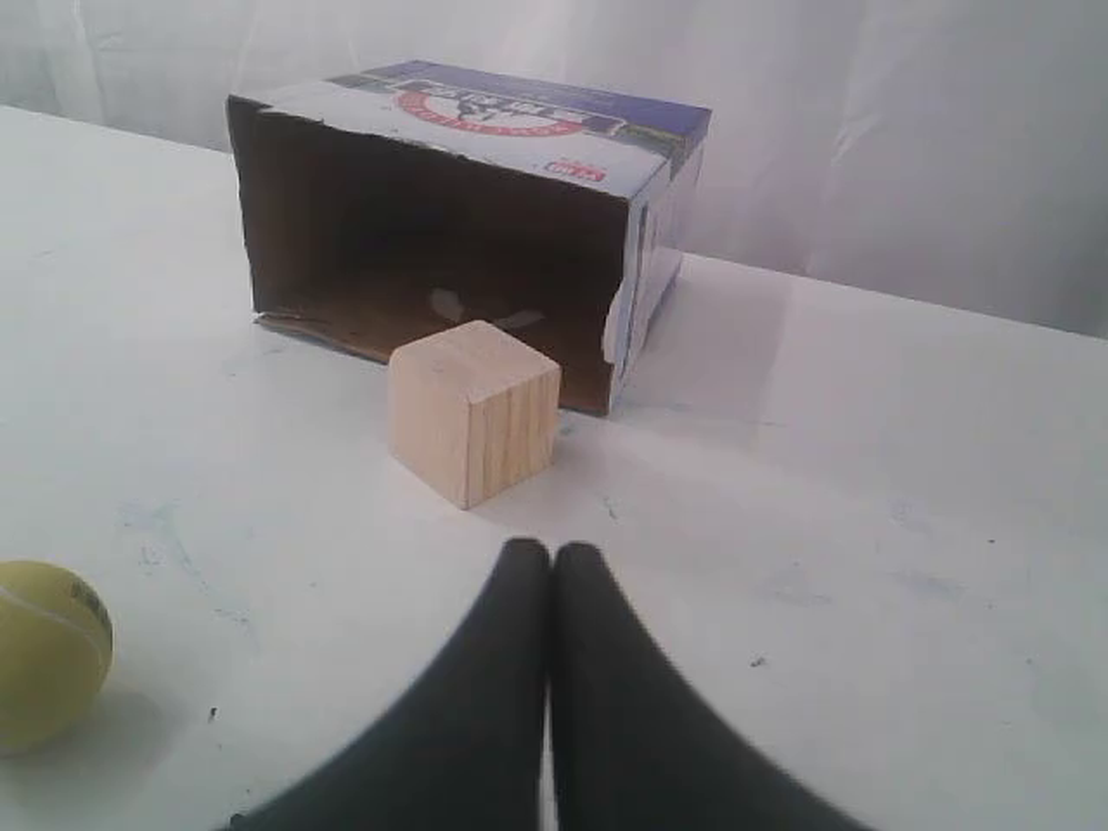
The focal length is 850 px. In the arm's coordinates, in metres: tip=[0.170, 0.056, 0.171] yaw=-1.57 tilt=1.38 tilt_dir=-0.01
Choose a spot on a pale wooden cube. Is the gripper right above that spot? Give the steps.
Pale wooden cube: at (473, 409)
Going straight down, the gripper lands: below the picture
Gap right in the picture ≈ -0.025 m
Gap up in the picture ≈ 0.232 m
Picture right, in the arm's axes = (cos(yaw), sin(yaw)) = (cos(-1.57), sin(-1.57)) = (0.001, -1.000)
Picture up, in the arm's axes = (-sin(yaw), cos(yaw)) = (1.000, 0.001)
Move = gap right × picture right + gap up × picture up = -0.025 × (0.001, -1.000) + 0.232 × (1.000, 0.001) = (0.232, 0.025) m
Target = tip + move = (0.170, 0.056) + (0.232, 0.025) = (0.402, 0.081) m
Length of the move = √(0.232² + 0.025²) = 0.233 m
Lined up (within 0.02 m)? 0.233 ≥ 0.02, so no
